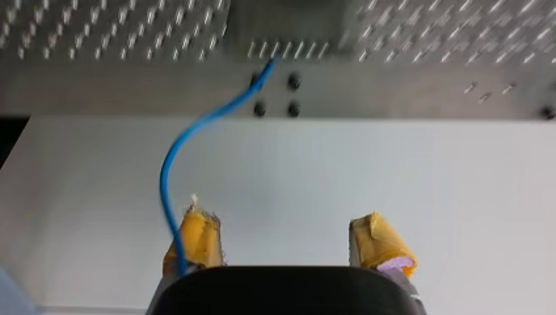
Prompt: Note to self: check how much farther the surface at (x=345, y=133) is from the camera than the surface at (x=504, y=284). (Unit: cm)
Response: 15.7 cm

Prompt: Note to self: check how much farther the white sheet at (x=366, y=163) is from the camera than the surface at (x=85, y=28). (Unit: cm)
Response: 55.9 cm

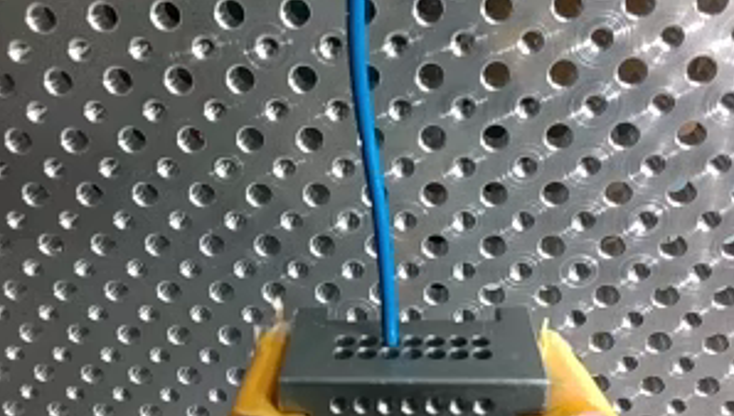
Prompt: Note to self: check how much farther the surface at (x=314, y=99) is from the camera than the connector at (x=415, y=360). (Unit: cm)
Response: 13.0 cm

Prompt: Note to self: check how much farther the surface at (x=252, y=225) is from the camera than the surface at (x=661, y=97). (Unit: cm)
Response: 3.5 cm

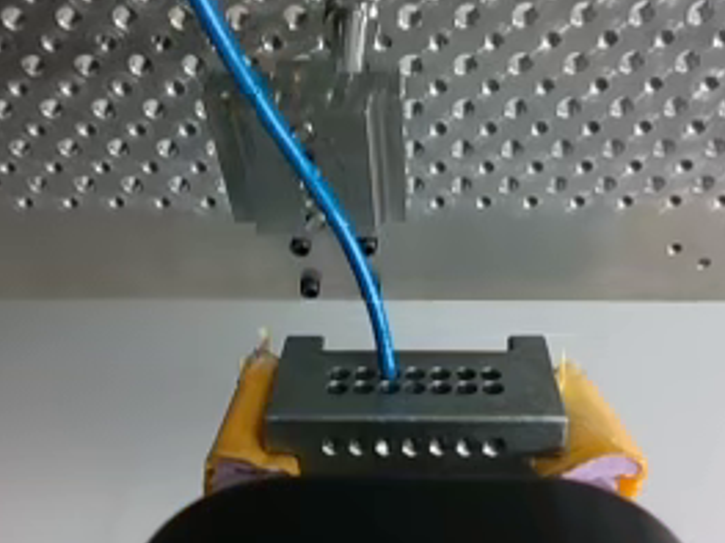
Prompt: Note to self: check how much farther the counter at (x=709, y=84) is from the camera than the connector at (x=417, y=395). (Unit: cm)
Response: 18.9 cm

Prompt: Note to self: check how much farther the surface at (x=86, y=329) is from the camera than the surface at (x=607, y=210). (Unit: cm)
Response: 56.5 cm

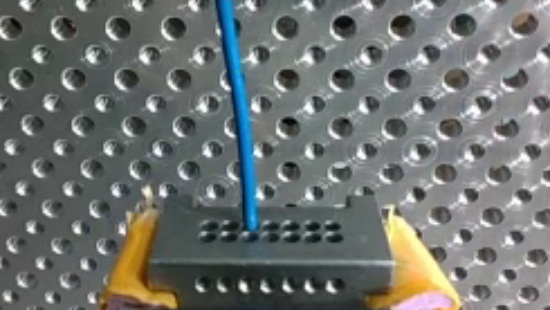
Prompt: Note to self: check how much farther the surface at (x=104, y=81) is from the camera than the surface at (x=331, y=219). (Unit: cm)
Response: 13.4 cm

